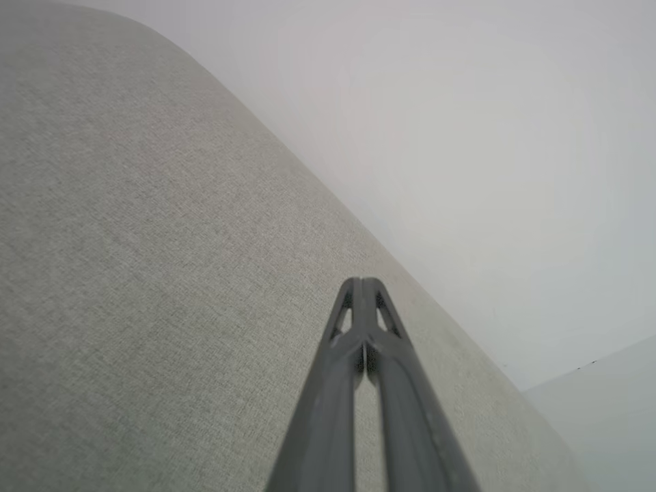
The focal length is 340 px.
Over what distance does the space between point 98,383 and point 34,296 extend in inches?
1.90

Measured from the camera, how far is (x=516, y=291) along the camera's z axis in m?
0.66

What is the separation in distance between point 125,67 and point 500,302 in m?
0.72

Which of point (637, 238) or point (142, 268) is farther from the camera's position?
point (637, 238)

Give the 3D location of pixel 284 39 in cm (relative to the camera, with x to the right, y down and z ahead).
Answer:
(-6.6, -31.6, 50.8)

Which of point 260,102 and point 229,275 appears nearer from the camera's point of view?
point 229,275

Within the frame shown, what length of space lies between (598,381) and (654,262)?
378mm

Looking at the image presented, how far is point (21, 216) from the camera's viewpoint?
6.88 inches

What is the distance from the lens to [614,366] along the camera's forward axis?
735 millimetres

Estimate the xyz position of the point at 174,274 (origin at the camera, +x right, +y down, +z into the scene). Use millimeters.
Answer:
(-91, 17, 211)

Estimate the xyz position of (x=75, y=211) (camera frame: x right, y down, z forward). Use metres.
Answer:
(-0.137, -0.019, 0.194)

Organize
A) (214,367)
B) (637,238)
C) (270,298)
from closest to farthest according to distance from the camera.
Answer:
(214,367)
(270,298)
(637,238)

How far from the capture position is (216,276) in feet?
0.75

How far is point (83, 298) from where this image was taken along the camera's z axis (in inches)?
6.79

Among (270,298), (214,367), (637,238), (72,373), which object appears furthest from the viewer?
(637,238)

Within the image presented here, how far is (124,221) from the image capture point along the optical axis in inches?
8.23

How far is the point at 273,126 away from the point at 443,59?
11.51 inches

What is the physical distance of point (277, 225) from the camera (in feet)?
1.00

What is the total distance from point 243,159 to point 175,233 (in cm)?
13.4

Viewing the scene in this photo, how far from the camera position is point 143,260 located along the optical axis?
203mm

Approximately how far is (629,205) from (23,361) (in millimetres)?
750

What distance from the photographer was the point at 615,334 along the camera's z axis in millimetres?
665

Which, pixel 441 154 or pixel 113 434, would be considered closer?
pixel 113 434
